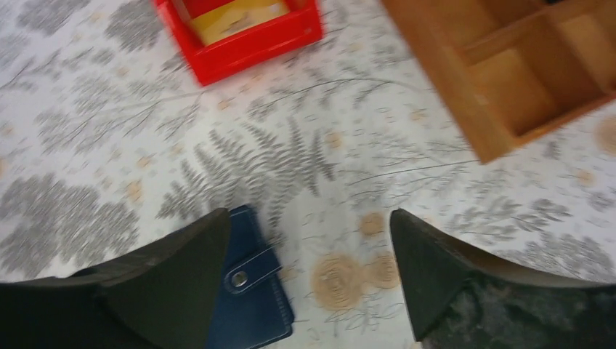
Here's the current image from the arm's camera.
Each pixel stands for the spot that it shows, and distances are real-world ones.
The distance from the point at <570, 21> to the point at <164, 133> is 40.0 cm.
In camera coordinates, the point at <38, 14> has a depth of 32.0 cm.
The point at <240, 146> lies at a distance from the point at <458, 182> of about 19.5 cm.
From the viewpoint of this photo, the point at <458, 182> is 27.3 cm away.
